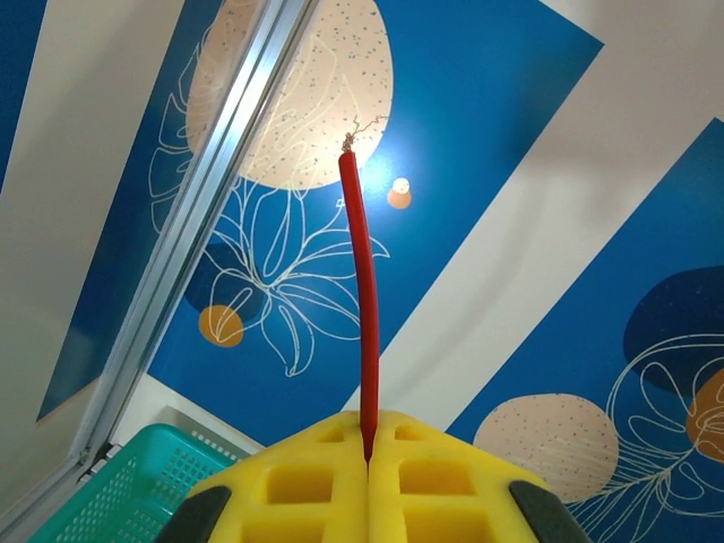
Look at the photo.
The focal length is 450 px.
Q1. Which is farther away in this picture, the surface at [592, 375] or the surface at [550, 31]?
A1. surface at [592, 375]

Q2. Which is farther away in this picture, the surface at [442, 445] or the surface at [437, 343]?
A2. surface at [437, 343]

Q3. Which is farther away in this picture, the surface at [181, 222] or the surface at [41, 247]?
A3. surface at [181, 222]

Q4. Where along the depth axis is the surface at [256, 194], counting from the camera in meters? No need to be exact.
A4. 0.50

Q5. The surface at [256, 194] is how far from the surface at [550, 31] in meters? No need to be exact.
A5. 0.34

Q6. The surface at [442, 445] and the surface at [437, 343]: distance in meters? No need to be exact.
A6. 0.46

